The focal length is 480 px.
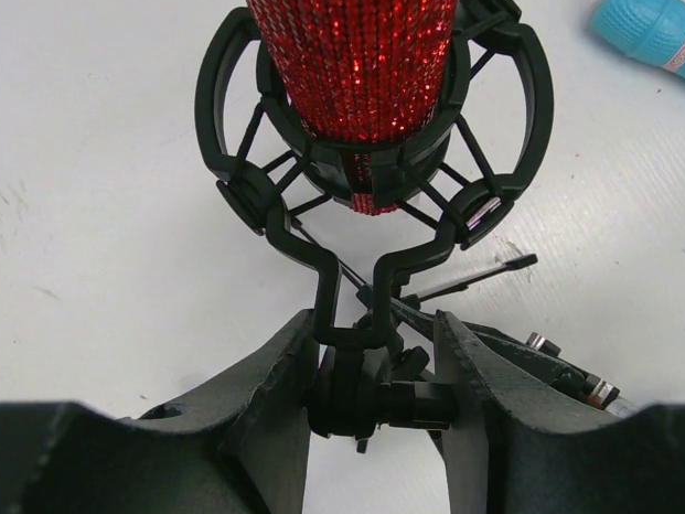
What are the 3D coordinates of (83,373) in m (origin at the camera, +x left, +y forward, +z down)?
(0.213, 0.413, 0.096)

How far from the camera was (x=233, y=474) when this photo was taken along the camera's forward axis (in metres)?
0.06

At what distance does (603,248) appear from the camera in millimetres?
346

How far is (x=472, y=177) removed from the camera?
361 mm

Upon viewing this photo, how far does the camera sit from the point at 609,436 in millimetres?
40

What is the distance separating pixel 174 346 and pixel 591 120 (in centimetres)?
37.4

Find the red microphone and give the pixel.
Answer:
(353,60)

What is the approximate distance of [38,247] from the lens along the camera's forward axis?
1.384ft

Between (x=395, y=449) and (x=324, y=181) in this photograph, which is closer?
(x=324, y=181)

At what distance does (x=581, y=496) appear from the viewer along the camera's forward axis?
0.155 feet

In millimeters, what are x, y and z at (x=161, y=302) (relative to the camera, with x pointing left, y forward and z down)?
(146, 403, 37)

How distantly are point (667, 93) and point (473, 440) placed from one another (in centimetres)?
37.3

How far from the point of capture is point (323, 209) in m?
0.38

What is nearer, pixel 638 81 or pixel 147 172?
pixel 638 81

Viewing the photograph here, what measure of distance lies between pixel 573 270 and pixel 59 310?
417 millimetres

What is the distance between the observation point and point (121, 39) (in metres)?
0.41

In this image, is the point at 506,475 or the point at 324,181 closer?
the point at 506,475

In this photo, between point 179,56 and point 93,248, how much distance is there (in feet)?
0.57
